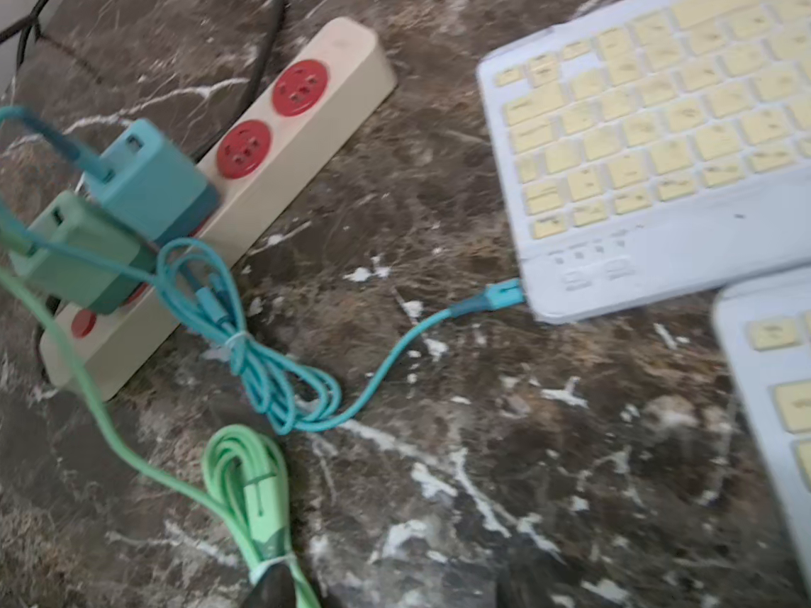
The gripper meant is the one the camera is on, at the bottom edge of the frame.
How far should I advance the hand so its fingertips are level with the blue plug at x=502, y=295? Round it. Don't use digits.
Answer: twelve centimetres
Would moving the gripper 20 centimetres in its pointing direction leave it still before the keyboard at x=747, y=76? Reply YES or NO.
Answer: NO
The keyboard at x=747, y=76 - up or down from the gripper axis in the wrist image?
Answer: up
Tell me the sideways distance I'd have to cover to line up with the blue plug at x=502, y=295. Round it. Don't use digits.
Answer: four centimetres right
